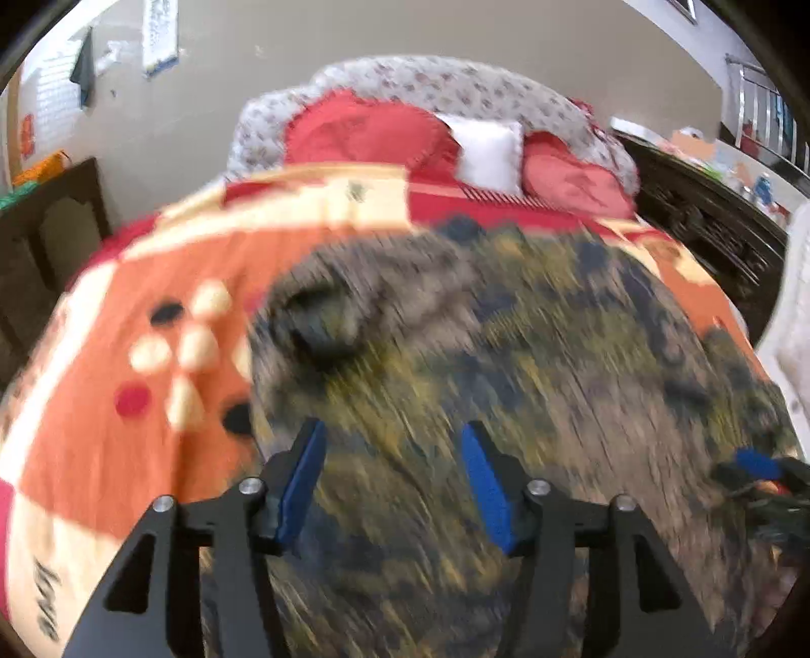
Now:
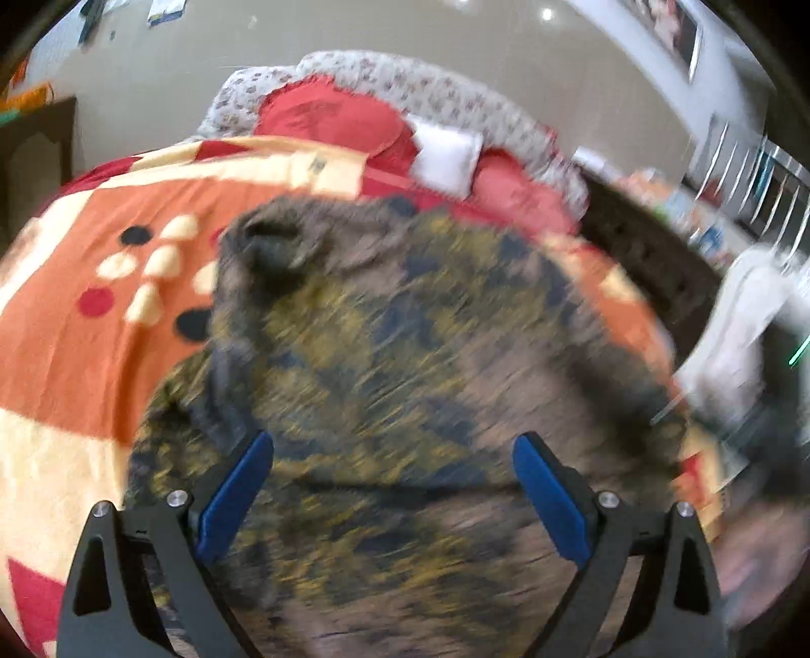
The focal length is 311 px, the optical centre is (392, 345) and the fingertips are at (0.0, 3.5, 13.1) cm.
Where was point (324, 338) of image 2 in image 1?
[395, 421]
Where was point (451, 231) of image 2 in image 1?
[520, 250]
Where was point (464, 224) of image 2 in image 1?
[533, 239]
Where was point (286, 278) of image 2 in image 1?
[339, 356]
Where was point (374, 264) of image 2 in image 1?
[440, 313]
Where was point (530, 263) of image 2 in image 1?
[612, 272]
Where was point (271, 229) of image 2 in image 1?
[313, 292]
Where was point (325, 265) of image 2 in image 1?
[383, 328]
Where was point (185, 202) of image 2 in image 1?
[215, 265]
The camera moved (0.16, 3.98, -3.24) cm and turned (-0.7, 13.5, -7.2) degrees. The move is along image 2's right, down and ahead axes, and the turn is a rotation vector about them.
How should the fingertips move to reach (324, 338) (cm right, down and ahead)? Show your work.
Match in image 1: (395, 421)
Lens distortion: small
Without the rotation = (395, 421) rotated by (0.7, -13.5, 7.2) degrees = (311, 414)
Disparity in y = 414 - 338 = 76 px
Pixels from centre = 414 - 345 = 69 px
Depth = (focal length * move down - pixels from centre * move ahead) / disparity = (311 * 3.98 - 69 * (-3.24)) / 76 = (1237.78 - (-223.56)) / 76 = 1461.34 / 76 = 19.2 cm
Right of the camera = (x - centre x) * depth / focal length = (324 - 392) * 19.2 / 311 = -4.2 cm
Down from the camera = (y - centre y) * depth / focal length = (338 - 345) * 19.2 / 311 = -0.4 cm
From the fingertips = (right, down, depth) - fingertips = (-4.2, -0.4, 19.2) - (0.0, 3.5, 13.1) = (-4.2, -3.9, 6.1) cm
Would closing now pinch that exact spot? no
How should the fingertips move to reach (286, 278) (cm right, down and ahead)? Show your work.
Match in image 1: (339, 356)
Lens distortion: small
Without the rotation = (339, 356) rotated by (0.7, -13.5, 7.2) degrees = (258, 341)
Disparity in y = 341 - 278 = 63 px
Pixels from centre = 341 - 345 = -4 px
Depth = (focal length * move down - pixels from centre * move ahead) / disparity = (311 * 3.98 - (-4) * (-3.24)) / 63 = (1237.78 - 12.96) / 63 = 1224.82 / 63 = 19.4 cm
Right of the camera: about -7.0 cm
Down from the camera: about -4.5 cm
From the fingertips = (right, down, depth) - fingertips = (-7.0, -4.5, 19.4) - (0.0, 3.5, 13.1) = (-7.0, -8.0, 6.3) cm
Would closing now pinch that exact spot? no
